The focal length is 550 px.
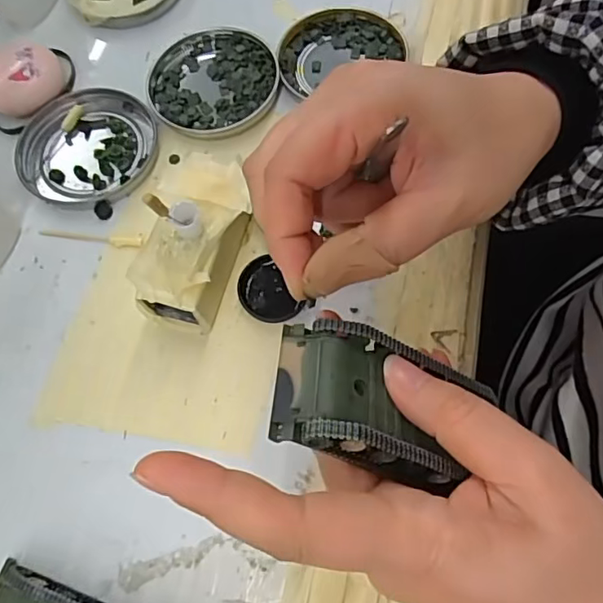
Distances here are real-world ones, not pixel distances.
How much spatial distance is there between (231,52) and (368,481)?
27.5 centimetres

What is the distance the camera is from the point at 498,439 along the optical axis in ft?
0.560

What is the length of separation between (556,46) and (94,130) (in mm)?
256

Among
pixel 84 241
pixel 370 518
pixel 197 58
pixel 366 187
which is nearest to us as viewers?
pixel 370 518

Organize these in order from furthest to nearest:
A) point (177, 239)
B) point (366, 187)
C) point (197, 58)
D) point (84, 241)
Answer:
point (197, 58), point (84, 241), point (177, 239), point (366, 187)

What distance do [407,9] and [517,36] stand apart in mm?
156

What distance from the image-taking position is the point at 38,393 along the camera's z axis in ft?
0.906

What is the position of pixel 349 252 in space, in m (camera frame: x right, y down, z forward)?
(0.016, -0.017, 0.182)

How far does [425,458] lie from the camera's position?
0.179 meters

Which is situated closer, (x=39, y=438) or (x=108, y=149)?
(x=39, y=438)

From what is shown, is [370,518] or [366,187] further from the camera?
[366,187]

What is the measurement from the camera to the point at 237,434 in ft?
0.857

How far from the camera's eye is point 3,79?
32.0cm

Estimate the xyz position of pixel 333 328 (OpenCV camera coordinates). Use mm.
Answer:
(11, 9, 189)

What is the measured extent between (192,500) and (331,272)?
8.1 centimetres

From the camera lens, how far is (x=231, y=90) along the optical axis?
0.330m

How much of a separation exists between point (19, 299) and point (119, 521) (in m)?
0.126

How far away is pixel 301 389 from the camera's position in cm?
17.9

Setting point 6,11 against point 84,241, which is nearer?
point 84,241

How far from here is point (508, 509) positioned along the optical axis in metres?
0.167

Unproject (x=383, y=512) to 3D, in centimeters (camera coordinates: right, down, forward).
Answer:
(2.3, 5.9, 15.8)

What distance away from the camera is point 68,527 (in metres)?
0.255

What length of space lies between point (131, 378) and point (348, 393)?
0.455ft
